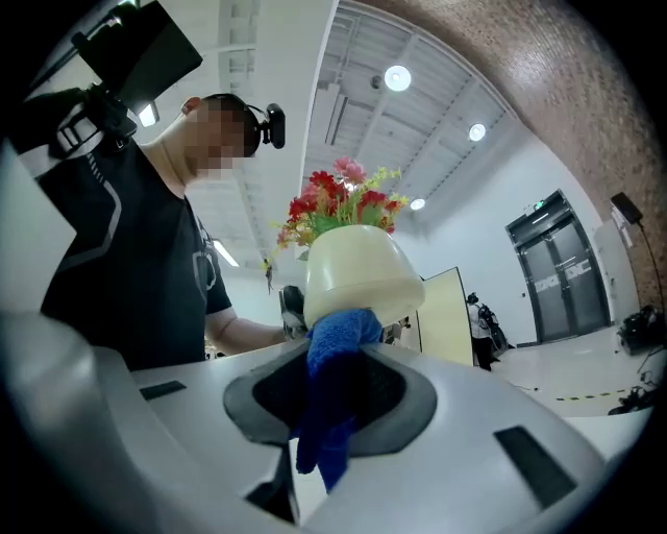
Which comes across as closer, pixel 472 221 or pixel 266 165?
pixel 266 165

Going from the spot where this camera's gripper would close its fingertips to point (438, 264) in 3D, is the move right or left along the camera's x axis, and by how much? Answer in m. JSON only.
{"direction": "right", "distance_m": 3.975}

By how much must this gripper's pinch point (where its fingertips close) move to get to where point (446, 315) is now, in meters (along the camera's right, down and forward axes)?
(1.630, 0.692, 1.814)

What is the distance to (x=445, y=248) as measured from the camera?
5.08 meters

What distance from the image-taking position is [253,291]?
4.13 metres

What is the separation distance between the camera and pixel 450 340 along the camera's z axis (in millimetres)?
1778

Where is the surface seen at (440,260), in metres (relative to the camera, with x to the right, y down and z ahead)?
(4.017, -0.135, 5.273)

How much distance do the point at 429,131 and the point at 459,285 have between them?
15.626 feet

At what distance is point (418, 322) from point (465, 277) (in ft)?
10.99

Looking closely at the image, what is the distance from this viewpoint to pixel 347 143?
13.608 feet

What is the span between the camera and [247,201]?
216.3 cm

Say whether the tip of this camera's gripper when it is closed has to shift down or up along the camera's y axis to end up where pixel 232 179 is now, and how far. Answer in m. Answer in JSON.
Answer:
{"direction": "up", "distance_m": 1.184}

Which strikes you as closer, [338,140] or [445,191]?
[338,140]

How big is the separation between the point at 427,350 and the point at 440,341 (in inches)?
13.24

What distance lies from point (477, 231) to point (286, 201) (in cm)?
550.7

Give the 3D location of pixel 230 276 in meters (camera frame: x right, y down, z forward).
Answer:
(-2.995, 0.382, 4.098)

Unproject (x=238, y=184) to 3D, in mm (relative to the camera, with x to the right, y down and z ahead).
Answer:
(-1245, -1038, 1736)

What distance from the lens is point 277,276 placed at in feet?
14.67

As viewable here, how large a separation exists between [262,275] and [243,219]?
7.284ft

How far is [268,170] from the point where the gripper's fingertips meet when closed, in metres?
1.77

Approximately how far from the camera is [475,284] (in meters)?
3.85

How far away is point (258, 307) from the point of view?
13.154 feet

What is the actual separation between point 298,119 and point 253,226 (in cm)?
214.9

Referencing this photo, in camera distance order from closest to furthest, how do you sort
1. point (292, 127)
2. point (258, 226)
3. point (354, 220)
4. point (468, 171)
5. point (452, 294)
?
1. point (354, 220)
2. point (292, 127)
3. point (452, 294)
4. point (258, 226)
5. point (468, 171)

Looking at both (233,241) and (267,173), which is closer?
(267,173)

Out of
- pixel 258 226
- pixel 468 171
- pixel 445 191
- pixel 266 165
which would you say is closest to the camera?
pixel 266 165

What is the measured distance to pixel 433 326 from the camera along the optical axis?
2134 millimetres
